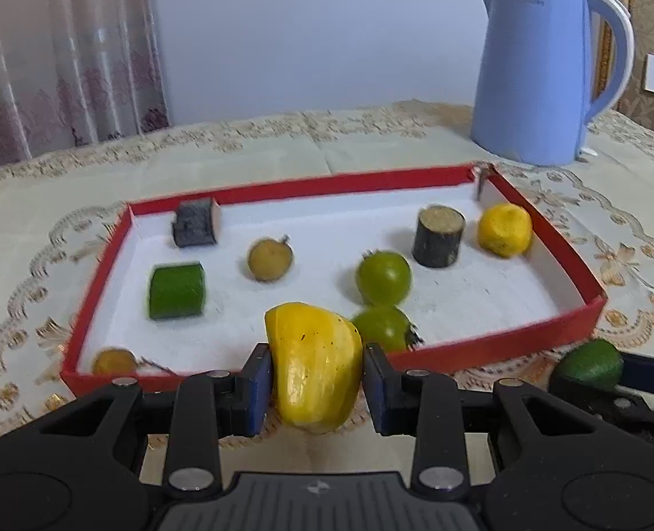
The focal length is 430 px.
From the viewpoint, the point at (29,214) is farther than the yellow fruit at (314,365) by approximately 26 cm.
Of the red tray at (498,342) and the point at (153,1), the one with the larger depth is the point at (153,1).
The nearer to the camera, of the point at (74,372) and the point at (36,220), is the point at (74,372).
